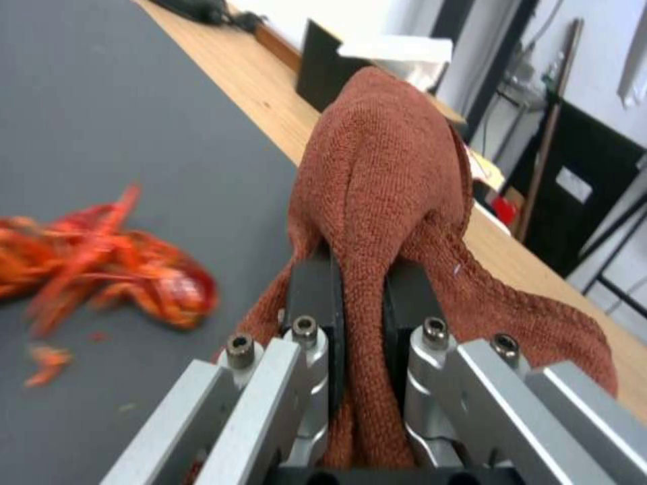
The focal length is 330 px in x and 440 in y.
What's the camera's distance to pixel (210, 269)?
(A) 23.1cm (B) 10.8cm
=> A
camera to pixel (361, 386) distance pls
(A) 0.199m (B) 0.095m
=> B
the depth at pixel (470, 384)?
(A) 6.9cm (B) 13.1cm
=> A
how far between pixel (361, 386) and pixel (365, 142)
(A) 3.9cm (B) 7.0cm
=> B
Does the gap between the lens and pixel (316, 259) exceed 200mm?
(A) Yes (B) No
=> B
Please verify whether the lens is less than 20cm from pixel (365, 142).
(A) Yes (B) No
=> A
